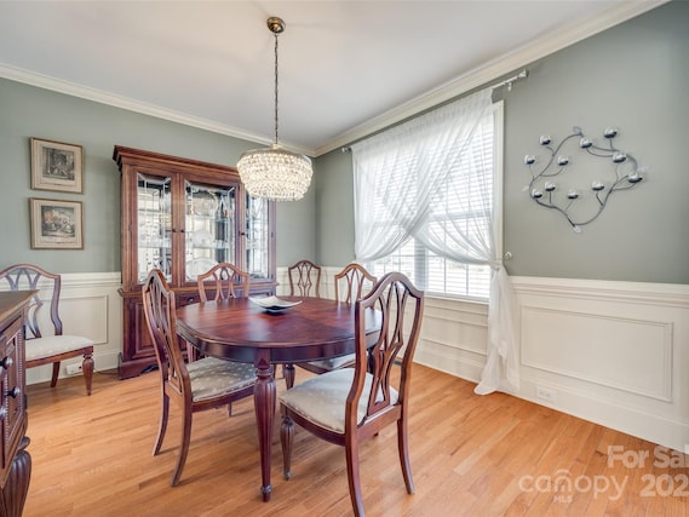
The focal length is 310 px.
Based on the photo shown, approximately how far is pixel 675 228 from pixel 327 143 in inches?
136

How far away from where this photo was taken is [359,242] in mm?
3685

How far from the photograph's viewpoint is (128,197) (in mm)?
2694

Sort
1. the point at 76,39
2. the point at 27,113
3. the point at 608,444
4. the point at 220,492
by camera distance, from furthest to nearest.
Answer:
1. the point at 27,113
2. the point at 76,39
3. the point at 608,444
4. the point at 220,492

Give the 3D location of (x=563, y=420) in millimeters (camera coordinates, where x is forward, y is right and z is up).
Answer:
(2048, 1440, -1065)

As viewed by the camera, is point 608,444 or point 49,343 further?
point 49,343

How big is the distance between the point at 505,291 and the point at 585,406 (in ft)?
2.87

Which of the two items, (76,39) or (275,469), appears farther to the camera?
(76,39)

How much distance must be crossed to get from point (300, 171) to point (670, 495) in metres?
2.61

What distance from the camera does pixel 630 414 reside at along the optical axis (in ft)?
6.23

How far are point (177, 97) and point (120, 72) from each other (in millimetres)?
470

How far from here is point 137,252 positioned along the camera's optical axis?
275cm

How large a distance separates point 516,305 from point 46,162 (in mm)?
4013

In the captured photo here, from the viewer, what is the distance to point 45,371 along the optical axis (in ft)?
8.65

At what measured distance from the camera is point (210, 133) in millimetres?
3532

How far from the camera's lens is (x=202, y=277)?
2.55 m

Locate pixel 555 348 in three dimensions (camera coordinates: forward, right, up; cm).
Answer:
(221, 149, -63)

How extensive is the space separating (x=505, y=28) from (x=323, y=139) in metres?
2.37

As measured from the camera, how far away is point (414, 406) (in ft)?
7.44

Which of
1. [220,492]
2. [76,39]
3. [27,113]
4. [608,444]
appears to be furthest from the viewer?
[27,113]

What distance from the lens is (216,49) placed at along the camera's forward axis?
7.46 ft

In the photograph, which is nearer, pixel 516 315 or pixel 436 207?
pixel 516 315

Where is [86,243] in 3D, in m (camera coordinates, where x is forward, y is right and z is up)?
(2.84, -2.34, 0.13)
